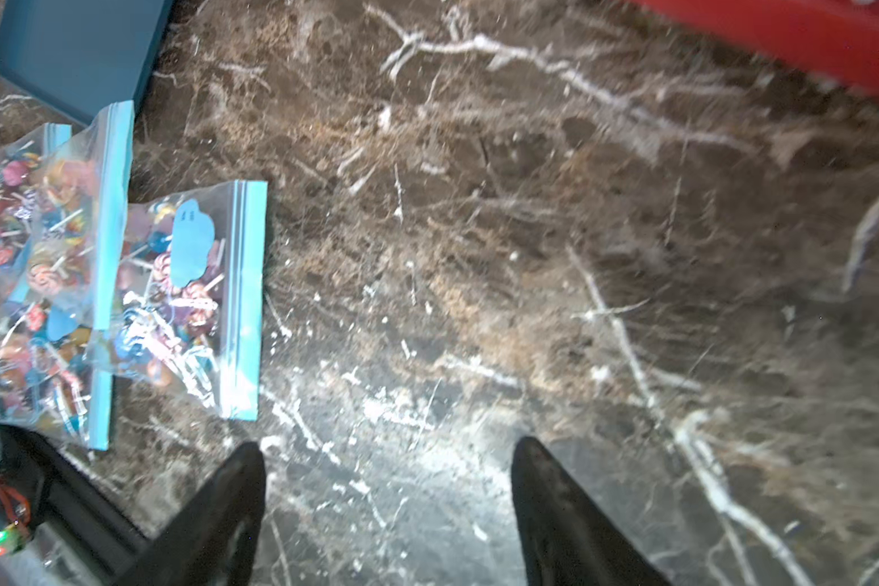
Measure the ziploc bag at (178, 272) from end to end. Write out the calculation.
True size ≈ 14.1 cm
Edge pixels: (173, 389), (183, 192)
Size in pixels = √((183 - 173)² + (389 - 192)²) = 197 px
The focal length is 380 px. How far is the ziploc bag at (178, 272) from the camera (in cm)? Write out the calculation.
Depth = focal length × true size / size in pixels = 380 × 14.1 / 197 = 27.2 cm
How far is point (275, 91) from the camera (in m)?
0.284
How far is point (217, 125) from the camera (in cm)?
30.6
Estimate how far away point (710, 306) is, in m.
0.176
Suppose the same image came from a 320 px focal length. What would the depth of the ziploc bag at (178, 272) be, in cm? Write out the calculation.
Depth = focal length × true size / size in pixels = 320 × 14.1 / 197 = 22.9 cm
